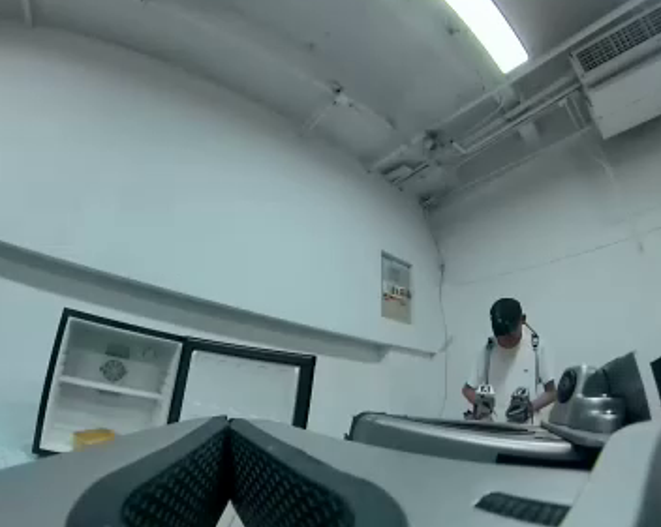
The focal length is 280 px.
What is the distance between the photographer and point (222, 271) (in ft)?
4.786

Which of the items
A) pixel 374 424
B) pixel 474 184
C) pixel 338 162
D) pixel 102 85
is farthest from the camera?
pixel 474 184

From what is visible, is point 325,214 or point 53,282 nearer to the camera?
point 53,282

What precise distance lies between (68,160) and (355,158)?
7.369ft

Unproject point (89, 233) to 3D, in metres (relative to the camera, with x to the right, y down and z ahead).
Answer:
(-1.123, -0.159, 1.017)

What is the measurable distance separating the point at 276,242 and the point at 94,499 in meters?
1.748

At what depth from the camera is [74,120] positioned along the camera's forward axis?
1.047m

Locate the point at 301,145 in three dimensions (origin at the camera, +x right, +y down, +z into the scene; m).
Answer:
(-0.193, -0.928, 2.156)

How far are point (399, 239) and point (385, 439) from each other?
262.8 centimetres

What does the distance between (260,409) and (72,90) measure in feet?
6.461

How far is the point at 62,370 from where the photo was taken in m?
0.579

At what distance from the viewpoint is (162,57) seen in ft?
4.976

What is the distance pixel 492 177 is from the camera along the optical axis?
2.753 metres

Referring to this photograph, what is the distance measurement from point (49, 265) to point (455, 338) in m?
3.173

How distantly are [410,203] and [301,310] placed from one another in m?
1.838

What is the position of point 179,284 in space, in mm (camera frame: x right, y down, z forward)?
(-748, 104, 1277)

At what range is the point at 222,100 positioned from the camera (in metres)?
1.771

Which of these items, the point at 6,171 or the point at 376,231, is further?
the point at 376,231

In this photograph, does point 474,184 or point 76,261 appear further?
point 474,184

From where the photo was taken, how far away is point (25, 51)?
85.6 centimetres

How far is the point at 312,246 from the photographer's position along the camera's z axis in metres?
1.943

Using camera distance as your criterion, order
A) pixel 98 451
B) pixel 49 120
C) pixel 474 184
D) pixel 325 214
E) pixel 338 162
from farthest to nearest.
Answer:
pixel 474 184, pixel 338 162, pixel 325 214, pixel 49 120, pixel 98 451

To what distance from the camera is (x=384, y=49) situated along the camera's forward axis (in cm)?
180.9
